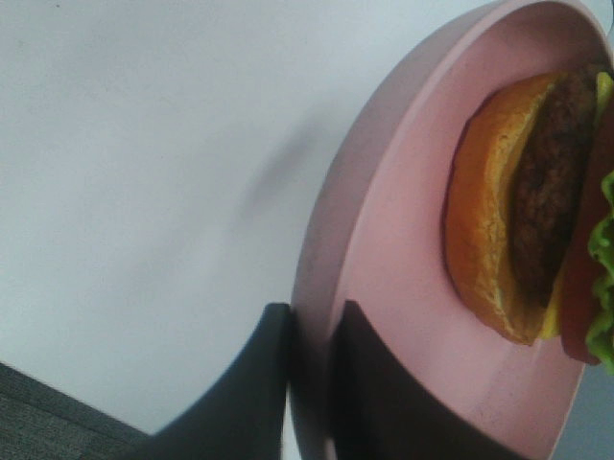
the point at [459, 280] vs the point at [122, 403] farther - the point at [122, 403]
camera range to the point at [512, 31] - 15.3 centimeters
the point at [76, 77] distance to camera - 22.5 centimeters
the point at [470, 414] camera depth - 19.2 centimeters
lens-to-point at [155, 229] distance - 24.9 centimeters
